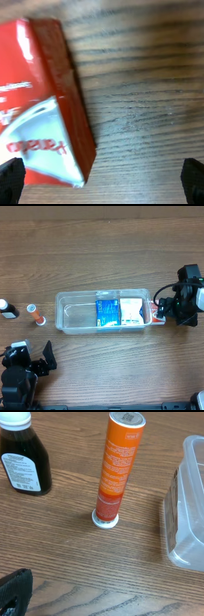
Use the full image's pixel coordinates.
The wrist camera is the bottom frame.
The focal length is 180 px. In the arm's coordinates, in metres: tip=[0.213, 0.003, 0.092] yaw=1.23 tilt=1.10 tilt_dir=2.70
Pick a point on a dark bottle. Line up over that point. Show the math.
Dark bottle: at (22, 458)
Going straight down, the gripper lands at: (97, 611)
Error right in the image ≈ -0.095 m
Error up in the image ≈ 0.132 m
Image right, in the arm's axes = (cos(yaw), sin(yaw)) = (cos(1.23), sin(1.23)) = (0.334, 0.942)
Image up, in the arm's axes = (-sin(yaw), cos(yaw)) = (-0.942, 0.334)
Move = error right · image right + error up · image up = -0.095 · (0.334, 0.942) + 0.132 · (-0.942, 0.334) = (-0.156, -0.045) m
Goal = tip + move = (0.213, 0.003) + (-0.156, -0.045) = (0.057, -0.042) m
Distance to move = √((-0.156)² + (-0.045)²) = 0.162 m
Lined up before the move (within 0.02 m)? 0.162 ≥ 0.02, so no
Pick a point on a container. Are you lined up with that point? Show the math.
Container: at (193, 542)
Going straight down, the gripper lands at: (97, 611)
Error right in the image ≈ 0.078 m
Error up in the image ≈ 0.051 m
Image right, in the arm's axes = (cos(yaw), sin(yaw)) = (cos(1.23), sin(1.23)) = (0.334, 0.942)
Image up, in the arm's axes = (-sin(yaw), cos(yaw)) = (-0.942, 0.334)
Move = error right · image right + error up · image up = 0.078 · (0.334, 0.942) + 0.051 · (-0.942, 0.334) = (-0.022, 0.091) m
Goal = tip + move = (0.213, 0.003) + (-0.022, 0.091) = (0.191, 0.094) m
Distance to move = √((-0.022)² + 0.091²) = 0.094 m
Lined up (within 0.02 m)? 0.094 ≥ 0.02, so no
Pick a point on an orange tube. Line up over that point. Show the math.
Orange tube: at (119, 468)
Going straight down, the gripper lands at: (97, 611)
Error right in the image ≈ 0.001 m
Error up in the image ≈ 0.095 m
Image right, in the arm's axes = (cos(yaw), sin(yaw)) = (cos(1.23), sin(1.23)) = (0.334, 0.942)
Image up, in the arm's axes = (-sin(yaw), cos(yaw)) = (-0.942, 0.334)
Move = error right · image right + error up · image up = 0.001 · (0.334, 0.942) + 0.095 · (-0.942, 0.334) = (-0.089, 0.033) m
Goal = tip + move = (0.213, 0.003) + (-0.089, 0.033) = (0.124, 0.036) m
Distance to move = √((-0.089)² + 0.033²) = 0.095 m
Lined up before the move (within 0.02 m)? 0.095 ≥ 0.02, so no
